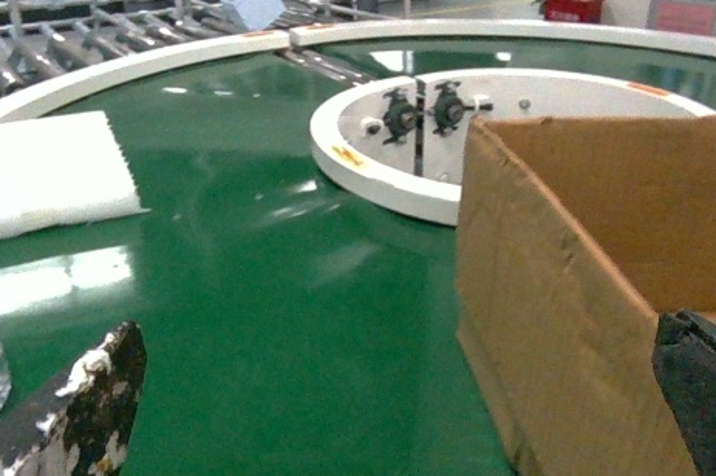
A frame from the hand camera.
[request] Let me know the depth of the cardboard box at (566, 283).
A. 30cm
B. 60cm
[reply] A.
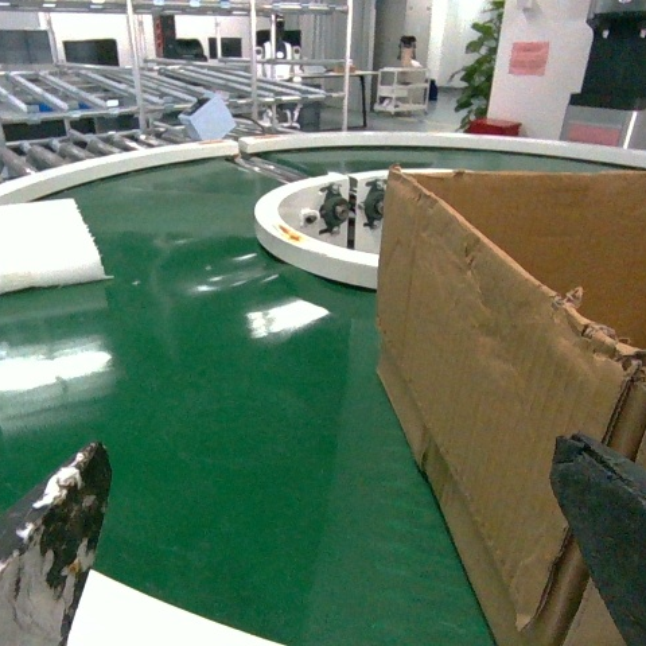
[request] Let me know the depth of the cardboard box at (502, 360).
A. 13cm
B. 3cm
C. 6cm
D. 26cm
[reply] D.
